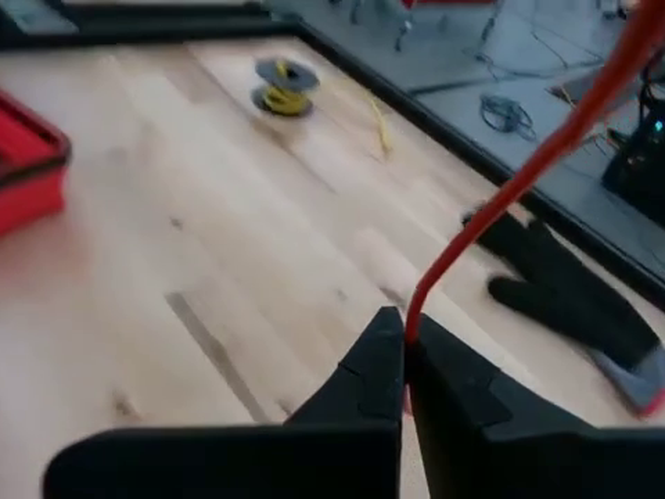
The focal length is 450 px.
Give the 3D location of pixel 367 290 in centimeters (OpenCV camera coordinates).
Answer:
(2.7, 3.0, 33.4)

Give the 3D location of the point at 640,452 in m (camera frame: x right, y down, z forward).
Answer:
(0.025, 0.016, 0.034)

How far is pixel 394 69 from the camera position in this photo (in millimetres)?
2623

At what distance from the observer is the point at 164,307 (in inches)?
11.29

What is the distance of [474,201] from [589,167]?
2311mm

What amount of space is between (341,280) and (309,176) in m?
0.124

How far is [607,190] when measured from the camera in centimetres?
221.1

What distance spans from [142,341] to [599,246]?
1.332 ft

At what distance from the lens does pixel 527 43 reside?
3.694m

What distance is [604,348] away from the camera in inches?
13.08

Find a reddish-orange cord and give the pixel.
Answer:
(529, 168)

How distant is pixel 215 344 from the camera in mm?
276

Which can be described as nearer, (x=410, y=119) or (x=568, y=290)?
(x=568, y=290)

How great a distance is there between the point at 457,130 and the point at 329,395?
502mm

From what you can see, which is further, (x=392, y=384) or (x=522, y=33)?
(x=522, y=33)

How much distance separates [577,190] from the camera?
2132 mm

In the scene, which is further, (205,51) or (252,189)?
(205,51)

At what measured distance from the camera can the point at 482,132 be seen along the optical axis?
91.45 inches
